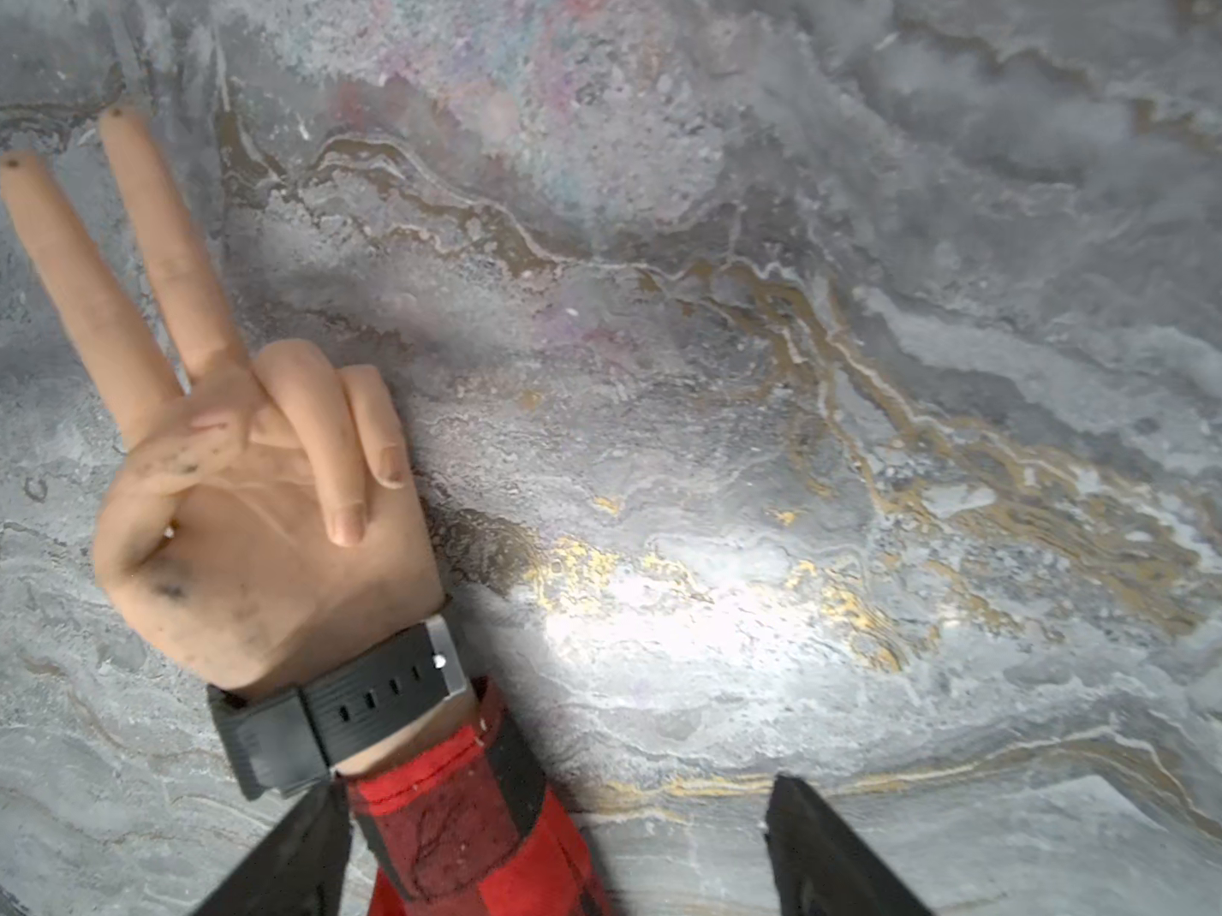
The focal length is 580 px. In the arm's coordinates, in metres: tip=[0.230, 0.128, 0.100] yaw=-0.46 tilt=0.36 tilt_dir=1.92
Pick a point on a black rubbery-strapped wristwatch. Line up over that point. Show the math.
Black rubbery-strapped wristwatch: at (336, 715)
Where the gripper would land: (646, 591)
Offset right in the image ≈ -0.077 m
Offset up in the image ≈ -0.023 m
Image right, in the arm's axes = (cos(yaw), sin(yaw)) = (cos(-0.46), sin(-0.46)) = (0.896, -0.444)
Image up, in the arm's axes = (-sin(yaw), cos(yaw)) = (0.444, 0.896)
Move = offset right · image right + offset up · image up = -0.077 · (0.896, -0.444) + (-0.023) · (0.444, 0.896) = (-0.079, 0.014) m
Target = tip + move = (0.230, 0.128) + (-0.079, 0.014) = (0.151, 0.142) m
Distance to move = √((-0.079)² + 0.014²) = 0.080 m
Lined up already (within 0.02 m)? 0.080 ≥ 0.02, so no
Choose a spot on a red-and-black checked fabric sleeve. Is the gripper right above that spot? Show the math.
Red-and-black checked fabric sleeve: at (479, 875)
Where the gripper would land: (646, 591)
Offset right in the image ≈ -0.044 m
Offset up in the image ≈ -0.080 m
Image right, in the arm's axes = (cos(yaw), sin(yaw)) = (cos(-0.46), sin(-0.46)) = (0.896, -0.444)
Image up, in the arm's axes = (-sin(yaw), cos(yaw)) = (0.444, 0.896)
Move = offset right · image right + offset up · image up = -0.044 · (0.896, -0.444) + (-0.080) · (0.444, 0.896) = (-0.075, -0.052) m
Target = tip + move = (0.230, 0.128) + (-0.075, -0.052) = (0.155, 0.076) m
Distance to move = √((-0.075)² + (-0.052)²) = 0.091 m
Lined up (within 0.02 m)? 0.091 ≥ 0.02, so no
